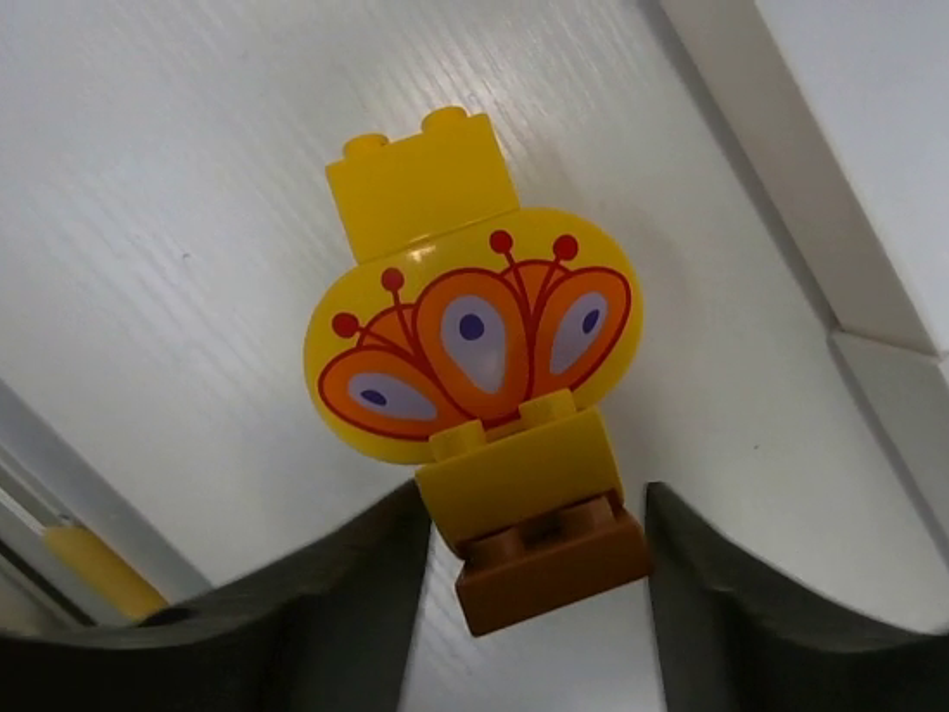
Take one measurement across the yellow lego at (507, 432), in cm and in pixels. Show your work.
Real size ≈ 8.7 cm
Edge pixels: (403, 139), (567, 600)
Size in pixels = √((567 - 403)² + (600 - 139)²) = 489 px
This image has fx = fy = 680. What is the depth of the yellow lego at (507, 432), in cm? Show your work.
Depth = focal length × real size / size in pixels = 680 × 8.7 / 489 = 12.1 cm
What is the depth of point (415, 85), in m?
0.147
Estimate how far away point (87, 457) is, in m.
0.160
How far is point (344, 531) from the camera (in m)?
0.112
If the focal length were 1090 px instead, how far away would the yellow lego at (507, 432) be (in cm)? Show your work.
Depth = focal length × real size / size in pixels = 1090 × 8.7 / 489 = 19.4 cm
